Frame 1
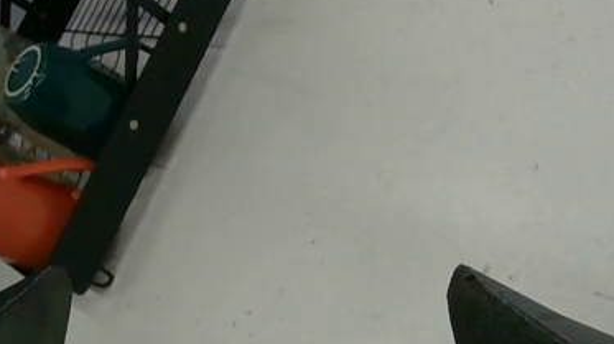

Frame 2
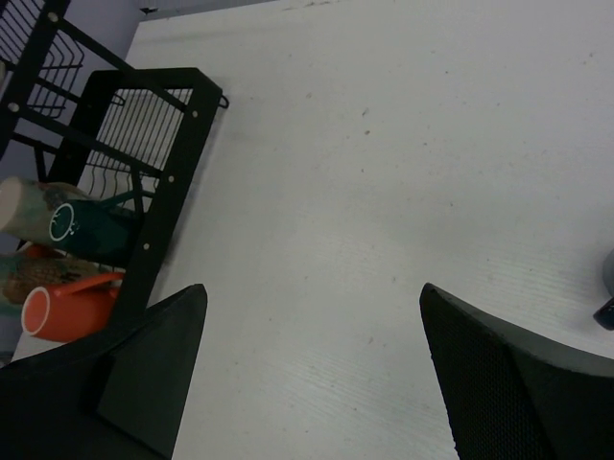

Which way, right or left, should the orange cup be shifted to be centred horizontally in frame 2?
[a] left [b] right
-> [b]
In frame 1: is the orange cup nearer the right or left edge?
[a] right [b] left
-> [b]
